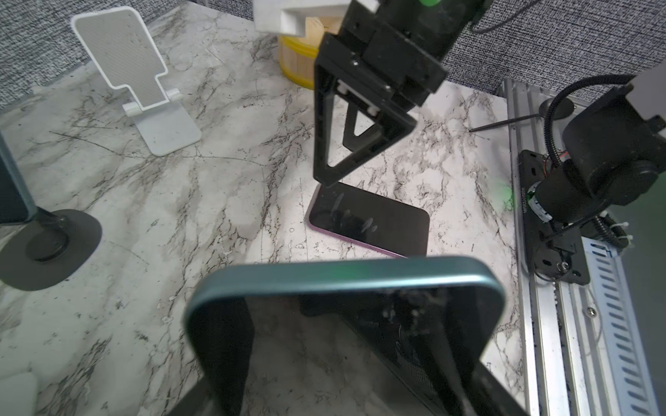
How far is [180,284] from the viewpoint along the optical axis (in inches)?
10.58

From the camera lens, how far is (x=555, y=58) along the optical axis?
47.8 centimetres

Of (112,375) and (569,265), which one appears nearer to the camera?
(112,375)

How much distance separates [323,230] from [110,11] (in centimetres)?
32.6

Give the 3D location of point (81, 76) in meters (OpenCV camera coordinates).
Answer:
(-0.390, -0.192, 0.418)

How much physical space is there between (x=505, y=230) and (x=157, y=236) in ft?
1.39

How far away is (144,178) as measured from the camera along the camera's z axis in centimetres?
33.1

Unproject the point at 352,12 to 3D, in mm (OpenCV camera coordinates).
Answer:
(11, -99, 138)

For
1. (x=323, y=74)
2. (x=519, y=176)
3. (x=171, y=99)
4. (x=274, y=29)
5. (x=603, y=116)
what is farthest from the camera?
(x=519, y=176)

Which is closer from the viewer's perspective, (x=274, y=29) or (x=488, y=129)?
(x=274, y=29)

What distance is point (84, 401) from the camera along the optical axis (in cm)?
21.8

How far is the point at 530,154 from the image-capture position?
1.302 feet

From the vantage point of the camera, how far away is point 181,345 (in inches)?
9.51

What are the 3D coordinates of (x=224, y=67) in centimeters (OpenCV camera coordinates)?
(-19.0, -23.1, 46.1)

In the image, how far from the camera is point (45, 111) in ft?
1.23

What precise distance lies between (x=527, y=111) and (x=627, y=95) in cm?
26.3

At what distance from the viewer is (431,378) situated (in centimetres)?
6.8

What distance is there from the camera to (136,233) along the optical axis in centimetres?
29.3

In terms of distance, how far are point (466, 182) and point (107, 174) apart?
476 millimetres

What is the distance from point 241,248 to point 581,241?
16.62 inches

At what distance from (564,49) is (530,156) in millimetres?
246

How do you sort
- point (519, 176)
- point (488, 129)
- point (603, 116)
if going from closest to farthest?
point (603, 116)
point (519, 176)
point (488, 129)

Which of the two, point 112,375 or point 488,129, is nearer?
point 112,375
